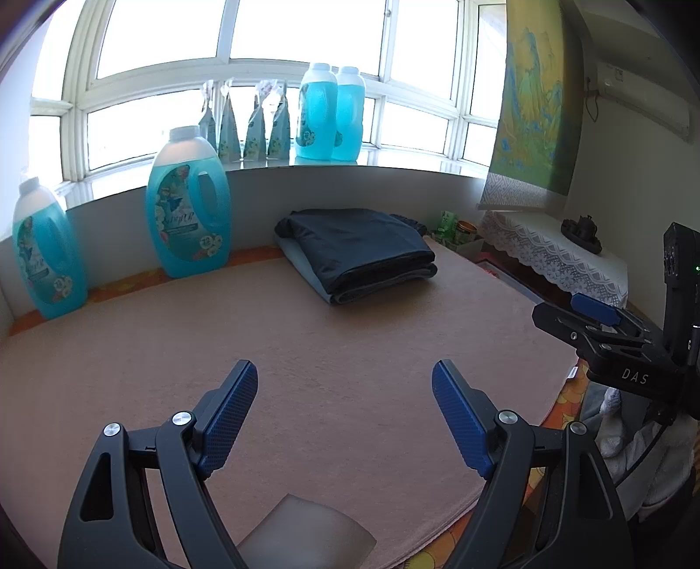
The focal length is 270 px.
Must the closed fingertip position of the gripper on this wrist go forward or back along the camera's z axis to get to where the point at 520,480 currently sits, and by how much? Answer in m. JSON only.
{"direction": "back", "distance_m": 0.085}

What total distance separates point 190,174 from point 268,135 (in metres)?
0.325

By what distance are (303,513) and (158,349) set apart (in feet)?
0.901

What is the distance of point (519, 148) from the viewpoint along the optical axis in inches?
33.39

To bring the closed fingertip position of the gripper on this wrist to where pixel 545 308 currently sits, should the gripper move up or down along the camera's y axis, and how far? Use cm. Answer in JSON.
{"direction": "up", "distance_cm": 2.2}

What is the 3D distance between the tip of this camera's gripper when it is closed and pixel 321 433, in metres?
0.155

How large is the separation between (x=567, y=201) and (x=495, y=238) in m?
1.278

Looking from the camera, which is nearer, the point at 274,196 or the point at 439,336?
the point at 439,336

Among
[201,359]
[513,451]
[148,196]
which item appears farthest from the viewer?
[148,196]

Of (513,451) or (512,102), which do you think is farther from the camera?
(512,102)

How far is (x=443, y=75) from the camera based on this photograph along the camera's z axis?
1.338 metres

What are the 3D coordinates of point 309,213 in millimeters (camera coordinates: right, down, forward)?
(-78, -163, 563)

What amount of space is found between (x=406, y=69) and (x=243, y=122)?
133.0 cm

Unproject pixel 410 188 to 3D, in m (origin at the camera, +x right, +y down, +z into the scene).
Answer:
(0.190, -0.292, 0.727)

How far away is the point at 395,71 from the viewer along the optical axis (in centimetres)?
121.1

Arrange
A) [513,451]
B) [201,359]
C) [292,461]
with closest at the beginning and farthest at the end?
[513,451] < [292,461] < [201,359]

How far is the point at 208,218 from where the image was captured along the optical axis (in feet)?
1.422

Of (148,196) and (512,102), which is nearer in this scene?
(148,196)

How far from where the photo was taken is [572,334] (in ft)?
0.390

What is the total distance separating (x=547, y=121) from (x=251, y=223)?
146.6cm

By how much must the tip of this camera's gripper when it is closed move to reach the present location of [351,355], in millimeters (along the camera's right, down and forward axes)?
(8, 50, 204)

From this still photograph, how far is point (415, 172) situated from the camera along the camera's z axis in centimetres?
70.4

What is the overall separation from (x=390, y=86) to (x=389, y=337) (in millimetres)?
1523

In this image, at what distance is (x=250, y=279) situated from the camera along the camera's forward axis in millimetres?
459

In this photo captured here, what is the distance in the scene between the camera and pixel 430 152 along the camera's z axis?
1686 mm

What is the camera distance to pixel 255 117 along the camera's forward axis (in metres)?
0.544

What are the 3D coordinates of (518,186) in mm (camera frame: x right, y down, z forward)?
(788, -468, 974)
